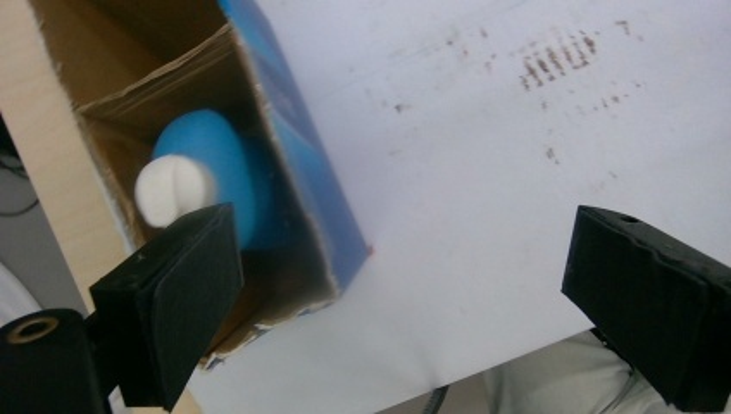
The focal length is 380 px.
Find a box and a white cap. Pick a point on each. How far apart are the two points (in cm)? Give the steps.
Box: pixel (297, 173), depth ≈ 19.4 cm
White cap: pixel (174, 190), depth ≈ 15.8 cm
Difference in the image plane ≈ 4.7 cm
Depth difference = 19.4 − 15.8 = 3.6 cm
Total distance = √(difference in the image plane² + depth difference²) = √(4.7² + 3.6²) = 5.9 cm
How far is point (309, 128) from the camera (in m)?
0.318
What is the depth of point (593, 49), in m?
0.334
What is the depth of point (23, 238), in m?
1.101
